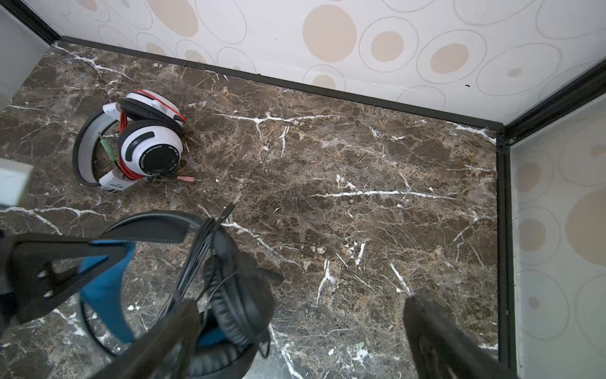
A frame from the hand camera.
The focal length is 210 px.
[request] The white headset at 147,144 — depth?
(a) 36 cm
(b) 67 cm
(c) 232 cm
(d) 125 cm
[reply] a
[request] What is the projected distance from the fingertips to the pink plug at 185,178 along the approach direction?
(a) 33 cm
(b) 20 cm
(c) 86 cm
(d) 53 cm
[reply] a
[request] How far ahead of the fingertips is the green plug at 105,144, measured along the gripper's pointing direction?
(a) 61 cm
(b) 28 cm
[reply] b
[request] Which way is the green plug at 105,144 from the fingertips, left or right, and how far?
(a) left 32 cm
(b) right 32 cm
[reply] a
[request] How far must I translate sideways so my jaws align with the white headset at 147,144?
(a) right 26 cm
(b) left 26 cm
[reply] b
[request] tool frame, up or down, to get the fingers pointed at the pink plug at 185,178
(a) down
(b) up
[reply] a
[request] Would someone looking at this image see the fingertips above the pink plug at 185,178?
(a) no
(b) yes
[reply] a
